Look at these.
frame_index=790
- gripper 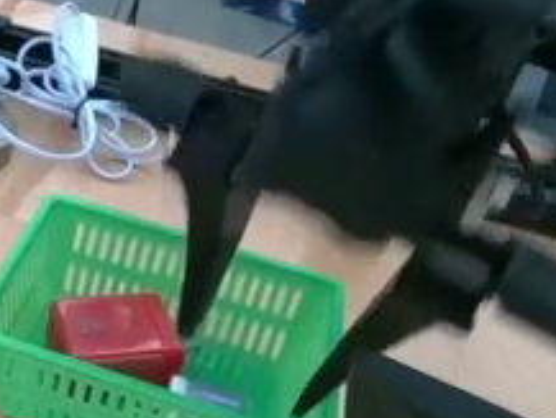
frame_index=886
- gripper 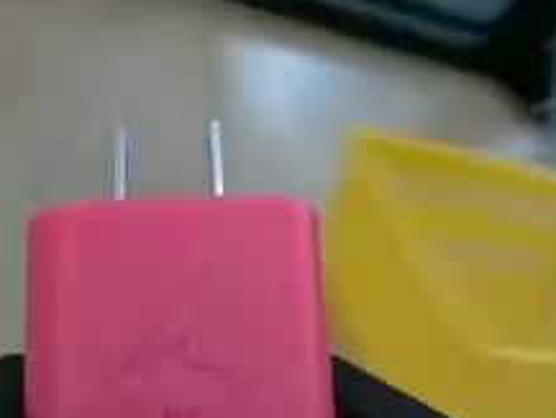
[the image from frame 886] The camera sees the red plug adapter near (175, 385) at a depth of 83 mm.
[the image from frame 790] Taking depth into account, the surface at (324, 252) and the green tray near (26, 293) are 220 mm apart.
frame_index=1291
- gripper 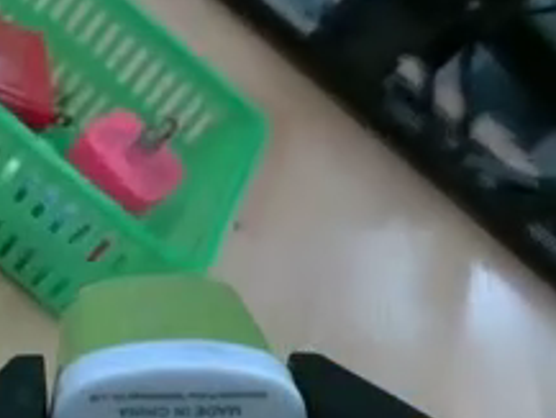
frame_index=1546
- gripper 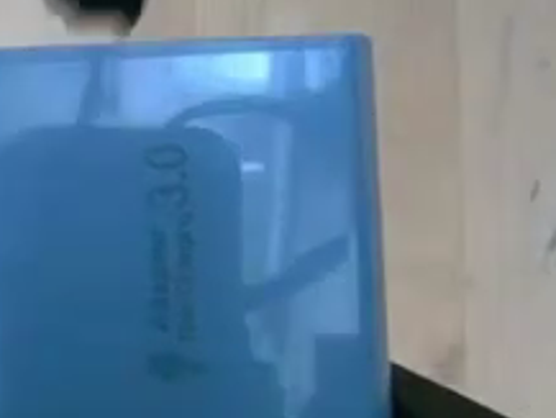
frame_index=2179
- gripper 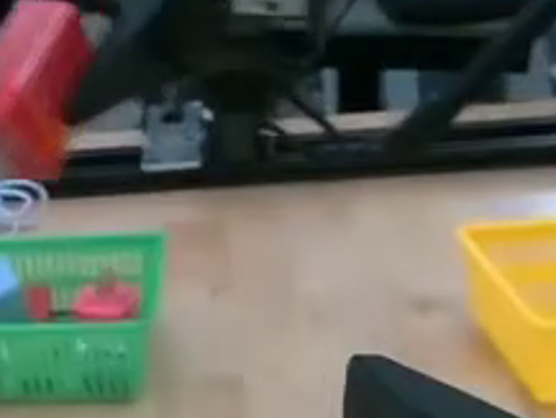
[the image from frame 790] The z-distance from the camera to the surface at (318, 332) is 397 mm.
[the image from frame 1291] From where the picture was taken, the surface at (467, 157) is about 573 mm away.
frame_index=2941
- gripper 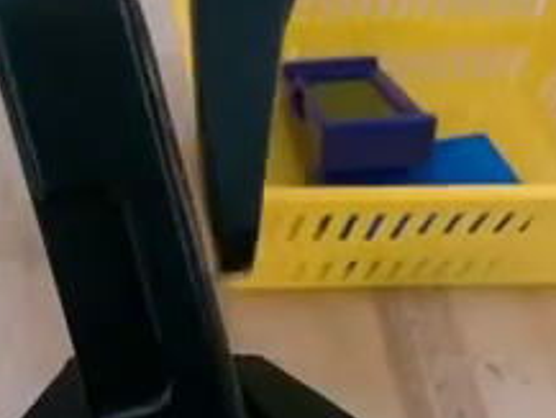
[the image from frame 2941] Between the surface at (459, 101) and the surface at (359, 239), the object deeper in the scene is the surface at (459, 101).
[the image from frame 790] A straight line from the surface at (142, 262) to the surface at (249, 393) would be 84 mm long.
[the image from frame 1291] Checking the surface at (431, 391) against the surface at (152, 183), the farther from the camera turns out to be the surface at (431, 391).
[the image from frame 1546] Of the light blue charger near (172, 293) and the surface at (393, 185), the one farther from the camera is the surface at (393, 185).
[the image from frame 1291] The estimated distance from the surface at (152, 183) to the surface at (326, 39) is 288 mm.
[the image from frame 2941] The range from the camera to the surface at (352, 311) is 264 mm.
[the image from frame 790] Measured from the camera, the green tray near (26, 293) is 376 mm away.
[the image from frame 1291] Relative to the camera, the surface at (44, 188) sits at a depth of 232 mm.
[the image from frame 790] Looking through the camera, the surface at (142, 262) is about 415 mm away.
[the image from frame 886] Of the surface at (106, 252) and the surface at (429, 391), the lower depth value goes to the surface at (106, 252).
